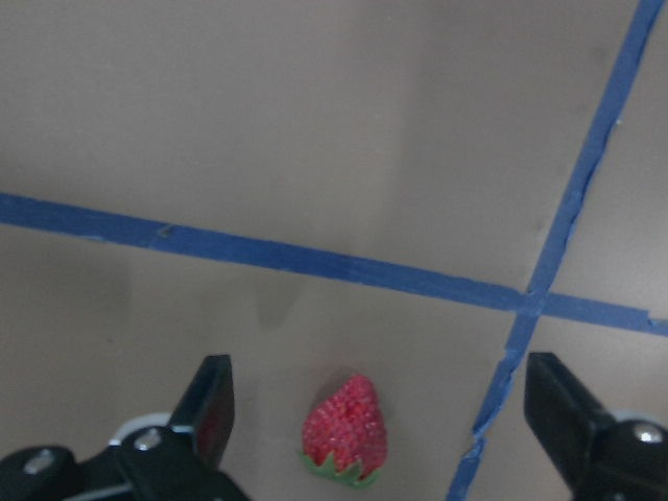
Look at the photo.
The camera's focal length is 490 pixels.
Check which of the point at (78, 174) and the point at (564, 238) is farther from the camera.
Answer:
The point at (564, 238)
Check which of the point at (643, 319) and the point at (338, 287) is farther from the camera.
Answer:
The point at (643, 319)
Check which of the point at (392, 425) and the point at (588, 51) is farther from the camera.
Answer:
The point at (392, 425)
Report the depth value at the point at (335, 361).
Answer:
183 millimeters
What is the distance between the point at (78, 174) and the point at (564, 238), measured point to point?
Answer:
168 millimeters
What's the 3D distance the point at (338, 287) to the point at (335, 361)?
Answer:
30 millimeters
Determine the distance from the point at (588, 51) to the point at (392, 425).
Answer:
154 millimeters
